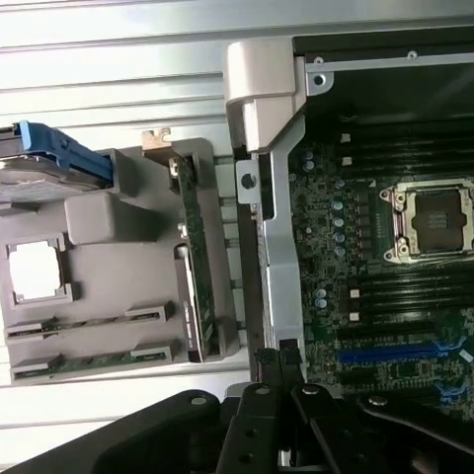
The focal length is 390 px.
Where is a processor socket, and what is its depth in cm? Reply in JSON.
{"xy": [436, 212], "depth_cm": 35.5}
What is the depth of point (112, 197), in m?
0.232
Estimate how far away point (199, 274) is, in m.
0.307
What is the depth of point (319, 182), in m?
0.356
